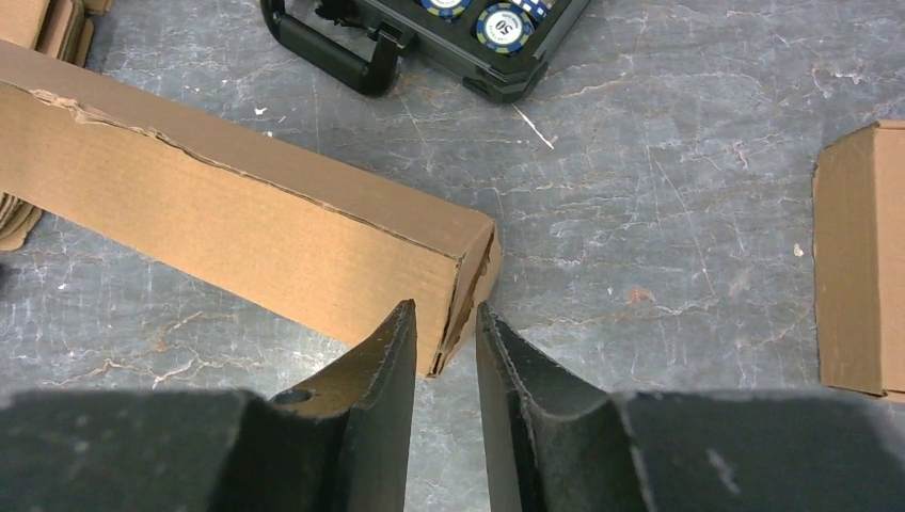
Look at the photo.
Would tapping the cardboard seen at [310, 235] from the left move it closer to the middle of the image? yes
If someone said the camera shows the poker chip seen at [504, 27] on the gripper's left, would you disagree or agree? disagree
If you stood in front of the camera facing into its lens, which hand would be on the side of the cardboard seen at [310, 235]: right or left? right
For a grab at the centre of this view, which way would the grab be too far relative to the box seen at [859, 180], right or left? left
